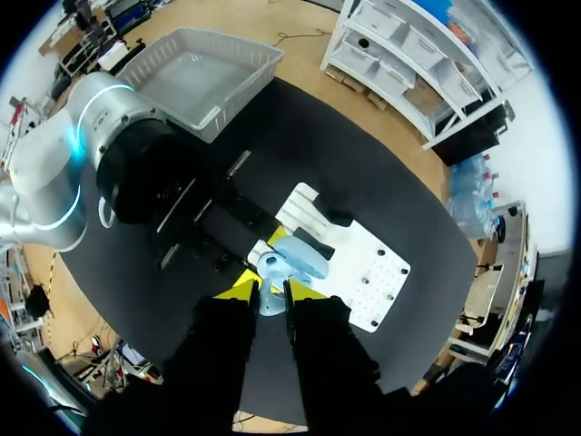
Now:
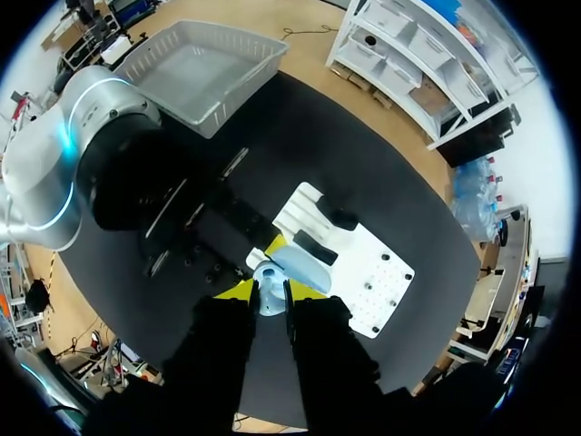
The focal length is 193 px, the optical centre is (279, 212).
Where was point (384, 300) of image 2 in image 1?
[381, 294]
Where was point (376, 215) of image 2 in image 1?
[371, 213]
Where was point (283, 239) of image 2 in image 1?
[284, 231]
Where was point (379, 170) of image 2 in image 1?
[372, 170]
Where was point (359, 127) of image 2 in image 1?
[353, 129]
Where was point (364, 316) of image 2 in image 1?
[362, 310]
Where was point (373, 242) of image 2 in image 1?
[369, 238]
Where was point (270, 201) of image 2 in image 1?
[271, 198]
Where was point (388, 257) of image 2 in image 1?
[383, 252]
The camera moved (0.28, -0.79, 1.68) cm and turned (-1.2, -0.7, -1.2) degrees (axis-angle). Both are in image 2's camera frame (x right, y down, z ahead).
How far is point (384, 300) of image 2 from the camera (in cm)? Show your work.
Match in image 1: (381, 294)
Lens distortion: too large to triangulate
Depth: about 29.3 cm
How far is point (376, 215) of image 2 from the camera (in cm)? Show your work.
Match in image 1: (371, 213)
Lens distortion: too large to triangulate
Depth: about 31.4 cm
